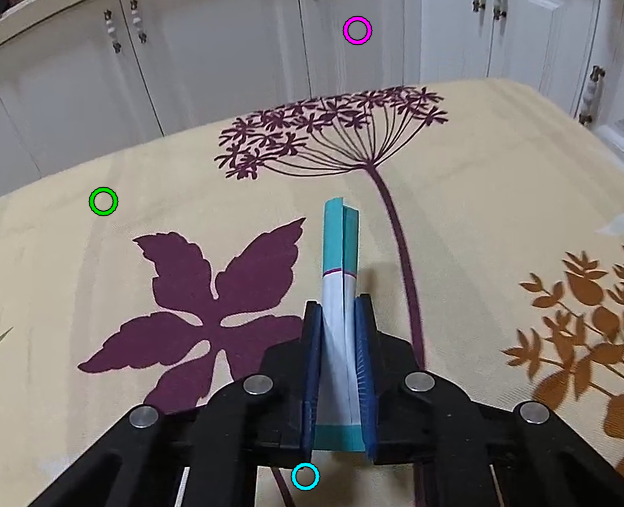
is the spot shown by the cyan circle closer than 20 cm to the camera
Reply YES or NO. YES
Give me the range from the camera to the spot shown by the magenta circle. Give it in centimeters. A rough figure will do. I'd estimate 87 cm.
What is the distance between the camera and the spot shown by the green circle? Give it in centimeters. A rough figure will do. Somewhere near 23 cm.
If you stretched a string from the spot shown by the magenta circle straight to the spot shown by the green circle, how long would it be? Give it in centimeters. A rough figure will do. I'd say 90 cm.
